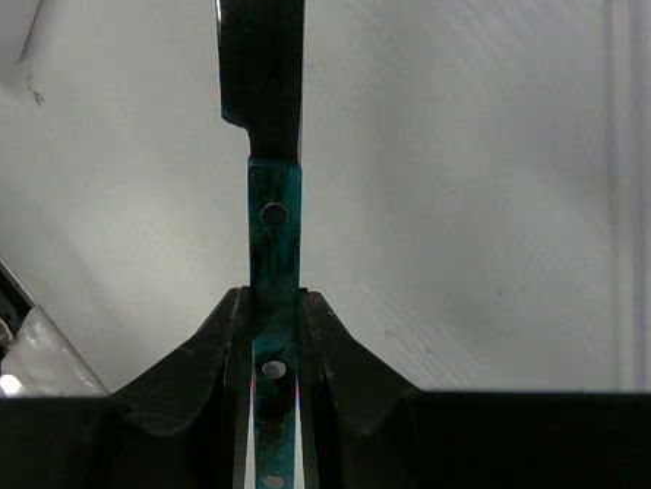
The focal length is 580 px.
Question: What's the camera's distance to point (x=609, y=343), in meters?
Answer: Roughly 0.203 m from the viewpoint.

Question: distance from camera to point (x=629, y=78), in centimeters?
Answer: That's 16.8 cm.

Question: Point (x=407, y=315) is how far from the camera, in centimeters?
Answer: About 23.7 cm.

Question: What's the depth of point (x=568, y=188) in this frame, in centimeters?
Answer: About 18.8 cm from the camera.

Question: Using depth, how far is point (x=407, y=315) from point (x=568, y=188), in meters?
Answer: Roughly 0.080 m.

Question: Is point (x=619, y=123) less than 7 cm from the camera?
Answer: nope

